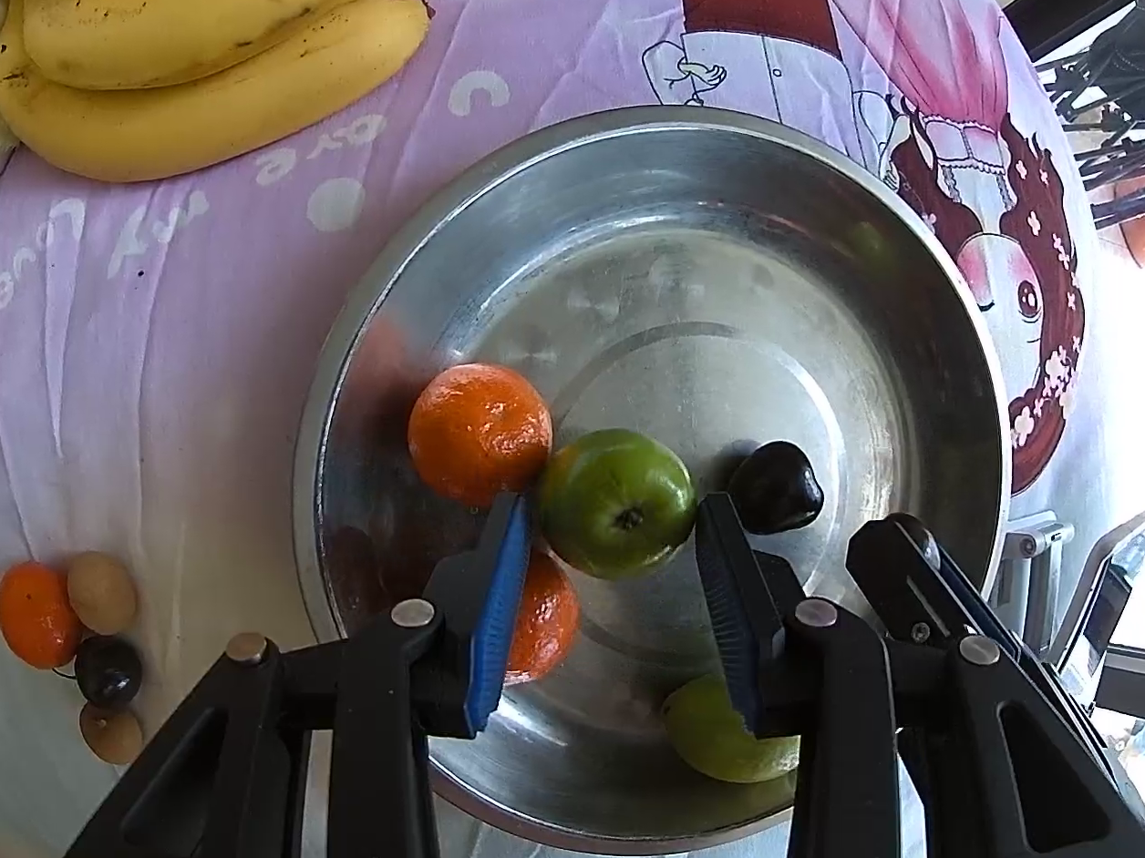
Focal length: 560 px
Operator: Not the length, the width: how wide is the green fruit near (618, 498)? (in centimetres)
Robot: 3.3 cm
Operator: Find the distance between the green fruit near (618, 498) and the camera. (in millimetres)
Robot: 110 mm
